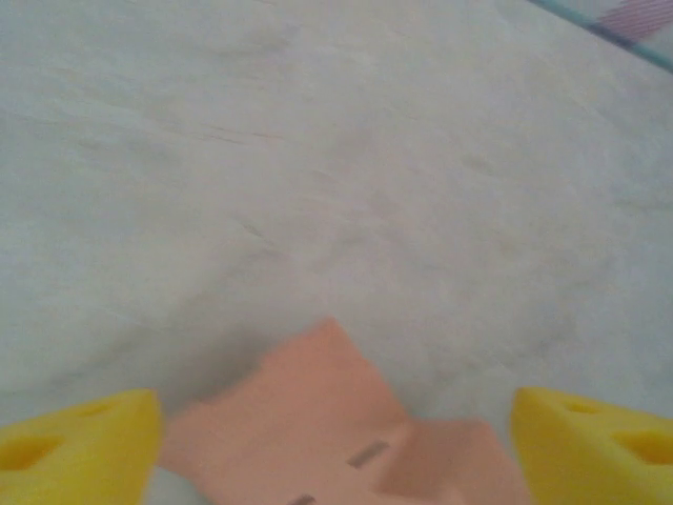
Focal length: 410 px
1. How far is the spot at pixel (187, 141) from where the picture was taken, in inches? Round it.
9
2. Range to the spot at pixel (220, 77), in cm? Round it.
24
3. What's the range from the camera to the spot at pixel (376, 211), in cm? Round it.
27
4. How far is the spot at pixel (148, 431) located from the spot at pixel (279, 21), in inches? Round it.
10
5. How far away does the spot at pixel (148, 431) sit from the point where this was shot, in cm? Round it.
9
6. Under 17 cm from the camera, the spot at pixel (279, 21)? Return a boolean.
false
